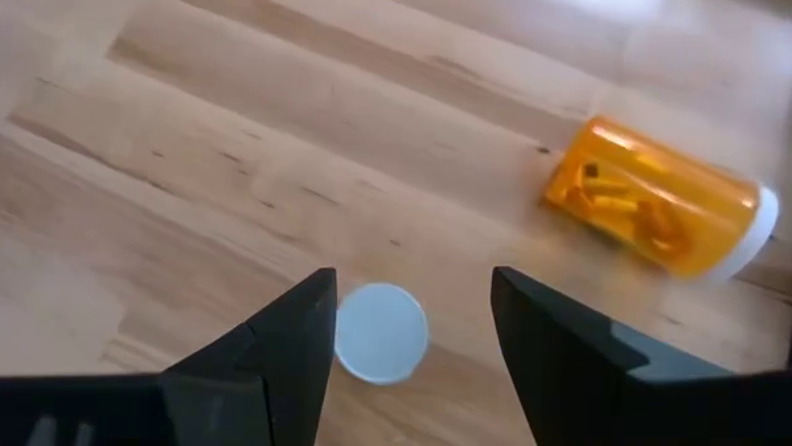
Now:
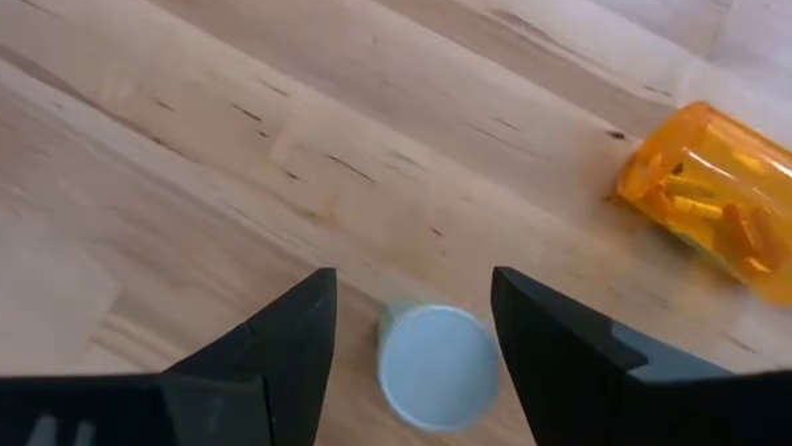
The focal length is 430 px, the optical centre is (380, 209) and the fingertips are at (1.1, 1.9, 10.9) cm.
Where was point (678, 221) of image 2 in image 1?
[600, 217]
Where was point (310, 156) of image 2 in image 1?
[284, 188]
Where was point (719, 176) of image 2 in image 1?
[629, 177]
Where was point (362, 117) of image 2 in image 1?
[328, 152]
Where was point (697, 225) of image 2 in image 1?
[617, 219]
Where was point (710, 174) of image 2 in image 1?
[621, 175]
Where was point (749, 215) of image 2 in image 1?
[658, 207]
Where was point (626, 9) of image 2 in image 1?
[542, 49]
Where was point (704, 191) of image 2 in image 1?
[618, 190]
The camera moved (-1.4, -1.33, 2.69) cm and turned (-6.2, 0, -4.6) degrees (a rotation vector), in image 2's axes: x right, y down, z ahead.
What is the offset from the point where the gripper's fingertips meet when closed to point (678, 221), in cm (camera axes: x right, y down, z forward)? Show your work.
Match in image 1: (600, 217)
Lens distortion: small
Without the rotation = (600, 217) rotated by (6.2, 0, 4.6) degrees = (601, 188)
Disparity in x = 601 − 678 = -77 px
Pixels from centre = 601 − 380 = 221 px
Depth = (focal length × move right − pixels from centre × move ahead) ÷ disparity = (430 × (-1.4) − 221 × 2.69) ÷ (-77) = (-602 − 594.49) ÷ (-77) = -1196.49 ÷ (-77) = 15.5 cm
Right of the camera = (x − centre x) × depth ÷ focal length = (678 − 380) × 15.5 ÷ 430 = 10.7 cm
Down from the camera = (y − centre y) × depth ÷ focal length = (221 − 209) × 15.5 ÷ 430 = 0.4 cm
Offset = (right, down, depth) − fingertips = (10.7, 0.4, 15.5) − (1.1, 1.9, 10.9) = (9.6, -1.5, 4.6) cm
Between the fingers? no
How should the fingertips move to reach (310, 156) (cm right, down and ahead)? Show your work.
Match in image 1: (284, 188)
Lens distortion: small
Without the rotation = (284, 188) rotated by (6.2, 0, 4.6) degrees = (287, 133)
Disparity in x = 287 − 310 = -23 px
Pixels from centre = 287 − 380 = -93 px
Depth = (focal length × move right − pixels from centre × move ahead) ÷ disparity = (430 × (-1.4) − (-93) × 2.69) ÷ (-23) = (-602 − (-250.17)) ÷ (-23) = -351.83 ÷ (-23) = 15.3 cm
Right of the camera = (x − centre x) × depth ÷ focal length = (310 − 380) × 15.3 ÷ 430 = -2.5 cm
Down from the camera = (y − centre y) × depth ÷ focal length = (156 − 209) × 15.3 ÷ 430 = -1.9 cm
Offset = (right, down, depth) − fingertips = (-2.5, -1.9, 15.3) − (1.1, 1.9, 10.9) = (-3.6, -3.8, 4.4) cm
Between the fingers? no
